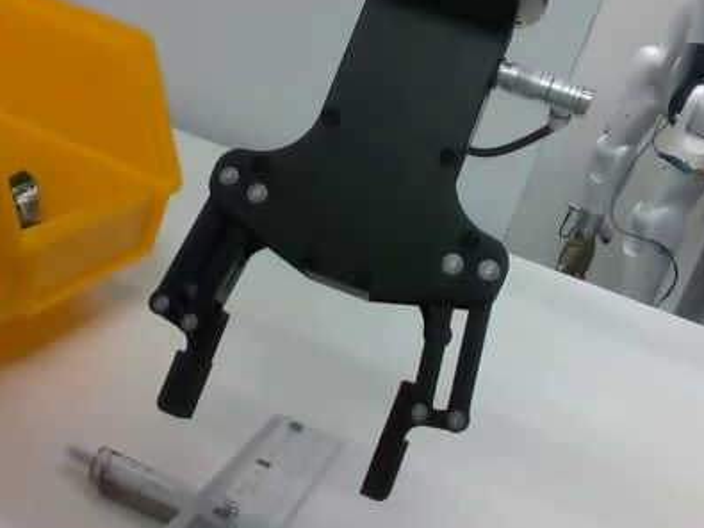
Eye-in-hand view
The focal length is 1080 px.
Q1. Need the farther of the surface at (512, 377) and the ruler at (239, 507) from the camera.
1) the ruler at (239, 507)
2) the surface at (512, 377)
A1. 2

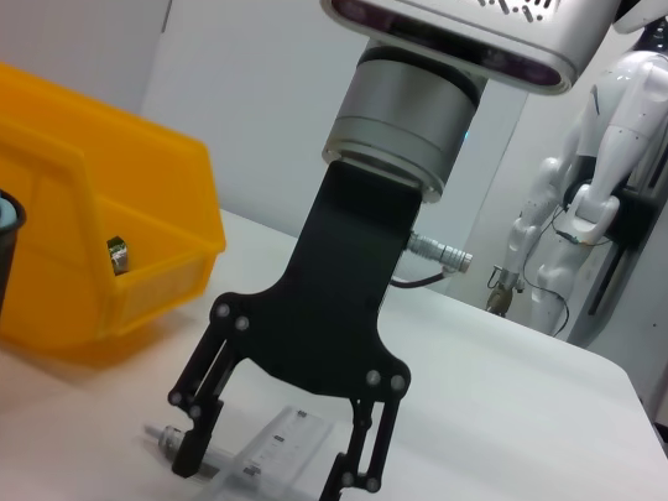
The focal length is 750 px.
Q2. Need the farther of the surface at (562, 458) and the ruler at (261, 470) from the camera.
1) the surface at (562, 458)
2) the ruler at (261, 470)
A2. 1

